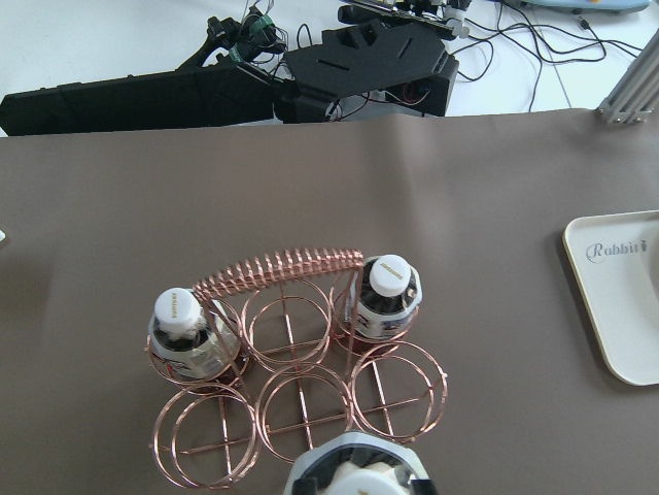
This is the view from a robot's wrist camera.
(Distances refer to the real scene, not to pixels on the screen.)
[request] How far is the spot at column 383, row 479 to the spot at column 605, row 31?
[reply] 111.0 cm
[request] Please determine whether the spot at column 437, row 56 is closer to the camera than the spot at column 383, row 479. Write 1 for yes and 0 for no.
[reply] 0
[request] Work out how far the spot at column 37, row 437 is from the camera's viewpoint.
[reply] The camera is 50.8 cm from the spot at column 37, row 437.
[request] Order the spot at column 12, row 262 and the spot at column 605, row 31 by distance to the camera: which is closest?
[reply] That's the spot at column 12, row 262.
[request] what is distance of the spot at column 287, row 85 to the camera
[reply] 74.5 cm, roughly.
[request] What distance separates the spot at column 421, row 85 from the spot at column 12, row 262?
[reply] Approximately 65.2 cm.
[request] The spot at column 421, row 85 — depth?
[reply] Roughly 79.7 cm from the viewpoint.
